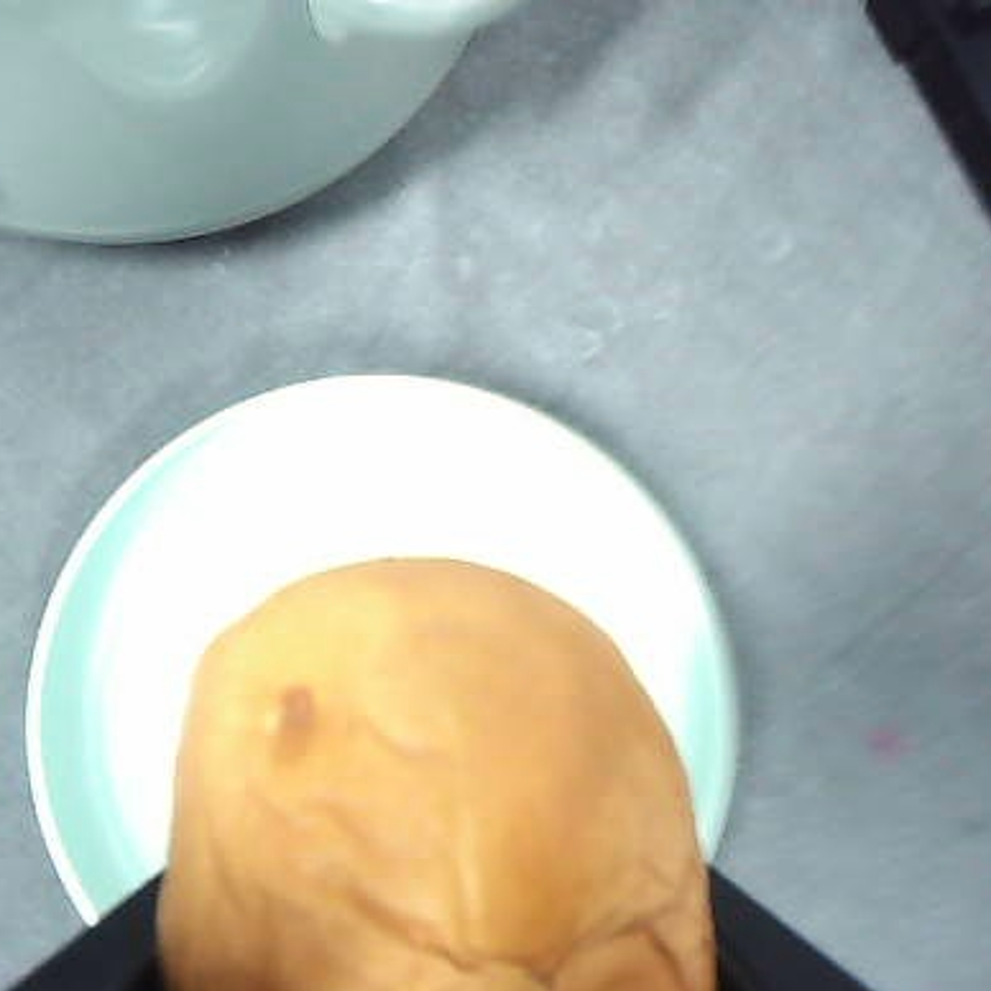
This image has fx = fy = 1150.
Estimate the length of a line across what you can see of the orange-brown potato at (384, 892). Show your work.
Real size ≈ 4.6 cm
Endpoints: (162, 892), (708, 892)
Size in pixels = 708 − 162 = 546 px
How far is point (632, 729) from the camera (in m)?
0.100
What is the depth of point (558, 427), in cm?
34.4
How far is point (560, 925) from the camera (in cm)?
8.6
